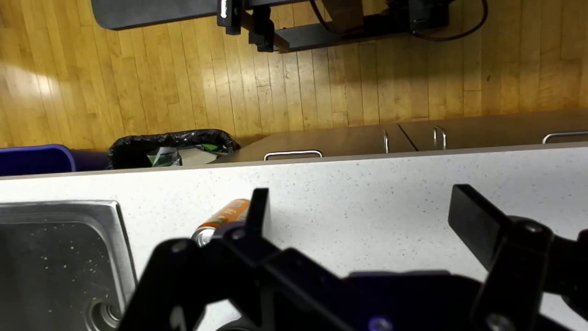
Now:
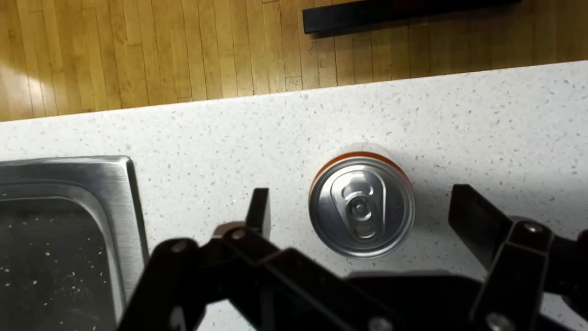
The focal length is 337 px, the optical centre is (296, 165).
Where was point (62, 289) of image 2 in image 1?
[83, 271]
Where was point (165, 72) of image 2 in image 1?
[155, 82]
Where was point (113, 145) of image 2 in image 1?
[107, 194]
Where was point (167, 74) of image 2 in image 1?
[157, 83]
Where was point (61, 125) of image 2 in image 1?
[76, 182]
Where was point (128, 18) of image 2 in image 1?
[121, 34]
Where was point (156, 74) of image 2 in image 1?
[148, 83]
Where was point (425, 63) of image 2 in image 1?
[373, 75]
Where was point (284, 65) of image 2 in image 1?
[255, 77]
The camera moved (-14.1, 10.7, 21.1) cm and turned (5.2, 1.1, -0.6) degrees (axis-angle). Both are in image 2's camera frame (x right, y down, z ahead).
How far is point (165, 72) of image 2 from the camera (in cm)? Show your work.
Same point in image 1: (155, 82)
Lens distortion: small
Corrected for the turn = (155, 82) rotated by (-5.2, -1.1, 0.6) degrees = (151, 112)
Disparity in y = 112 - 72 = 40 px
Pixels from centre = 112 - 165 = -53 px
Depth = (focal length * move down - pixels from centre * move ahead) / disparity = (337 * 10.7 - (-53) * 21.1) / 40 = (3605.9 - (-1118.3)) / 40 = 4724.2 / 40 = 118.1 cm
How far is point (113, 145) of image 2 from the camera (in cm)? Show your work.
Same point in image 1: (107, 194)
Lens distortion: small
Corrected for the turn = (107, 194) rotated by (-5.2, -1.1, 0.6) degrees = (96, 224)
Disparity in y = 224 - 145 = 79 px
Pixels from centre = 224 - 165 = 59 px
Depth = (focal length * move down - pixels from centre * move ahead) / disparity = (337 * 10.7 - 59 * 21.1) / 79 = (3605.9 - 1244.9) / 79 = 2361 / 79 = 29.9 cm
